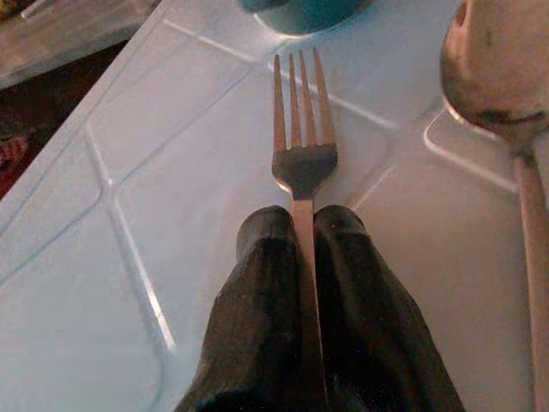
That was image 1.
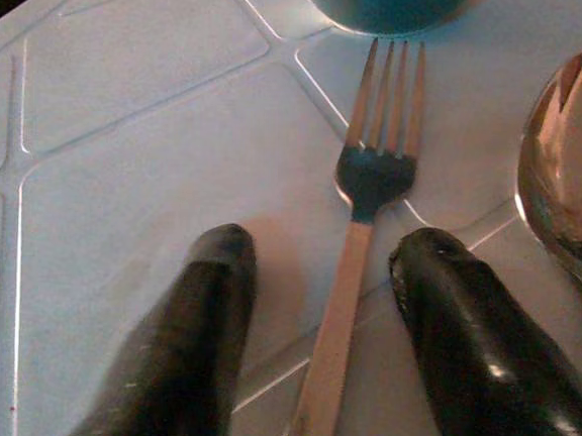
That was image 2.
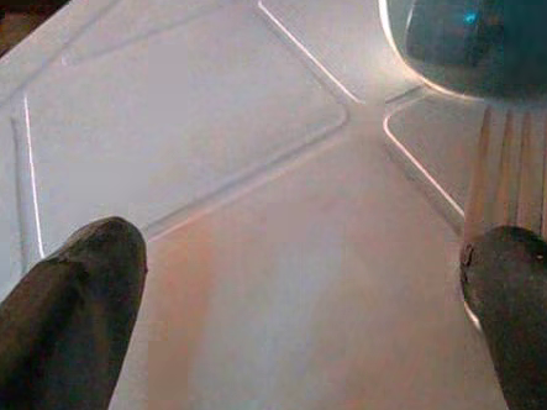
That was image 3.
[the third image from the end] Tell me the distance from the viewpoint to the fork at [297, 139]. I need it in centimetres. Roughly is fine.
roughly 13 centimeters
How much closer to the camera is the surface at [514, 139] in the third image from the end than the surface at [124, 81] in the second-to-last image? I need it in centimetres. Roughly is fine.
5 centimeters
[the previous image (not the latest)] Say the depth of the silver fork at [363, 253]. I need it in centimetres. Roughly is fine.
roughly 10 centimeters
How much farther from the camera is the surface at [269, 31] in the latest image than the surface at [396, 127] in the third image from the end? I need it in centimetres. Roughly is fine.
6 centimeters
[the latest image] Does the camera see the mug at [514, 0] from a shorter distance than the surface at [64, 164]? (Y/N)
Y
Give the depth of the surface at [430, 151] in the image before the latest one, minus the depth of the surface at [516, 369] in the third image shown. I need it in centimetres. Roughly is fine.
4 centimeters
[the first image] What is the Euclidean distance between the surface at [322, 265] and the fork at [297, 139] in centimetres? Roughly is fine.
roughly 7 centimeters
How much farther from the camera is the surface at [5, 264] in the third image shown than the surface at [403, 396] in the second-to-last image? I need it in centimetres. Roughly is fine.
4 centimeters
